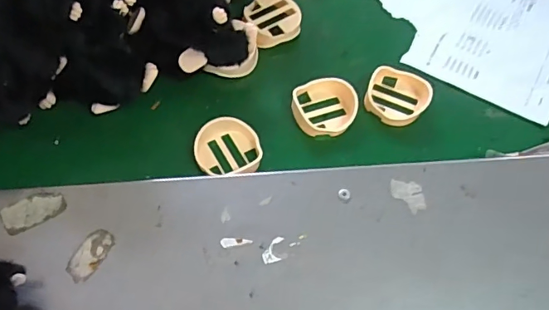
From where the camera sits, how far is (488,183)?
0.390m

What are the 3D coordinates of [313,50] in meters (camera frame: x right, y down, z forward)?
(0.036, -0.101, 0.486)

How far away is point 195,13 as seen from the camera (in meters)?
0.404

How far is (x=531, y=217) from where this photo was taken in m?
0.377

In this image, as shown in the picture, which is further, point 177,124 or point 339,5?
point 339,5

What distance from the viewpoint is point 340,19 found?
509 millimetres

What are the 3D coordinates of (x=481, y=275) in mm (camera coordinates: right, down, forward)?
(151, 91, 354)

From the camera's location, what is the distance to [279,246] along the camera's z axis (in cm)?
35.0

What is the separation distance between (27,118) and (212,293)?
0.758 feet

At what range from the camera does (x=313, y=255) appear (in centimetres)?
34.8

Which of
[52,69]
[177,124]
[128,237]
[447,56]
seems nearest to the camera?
[128,237]

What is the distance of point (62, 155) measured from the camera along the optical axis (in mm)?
416

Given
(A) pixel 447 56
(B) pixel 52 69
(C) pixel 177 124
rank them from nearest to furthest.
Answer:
1. (B) pixel 52 69
2. (C) pixel 177 124
3. (A) pixel 447 56

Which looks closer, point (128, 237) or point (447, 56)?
point (128, 237)

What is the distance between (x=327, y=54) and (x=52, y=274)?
328 mm

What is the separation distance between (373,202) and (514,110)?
18.9cm

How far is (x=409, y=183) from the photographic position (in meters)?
0.388

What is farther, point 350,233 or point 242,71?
point 242,71

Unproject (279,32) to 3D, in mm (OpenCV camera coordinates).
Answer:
(1, -114, 468)

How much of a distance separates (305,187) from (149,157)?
15.7cm

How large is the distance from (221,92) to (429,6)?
0.803 feet

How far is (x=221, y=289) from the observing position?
327 millimetres

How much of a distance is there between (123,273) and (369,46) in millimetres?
328
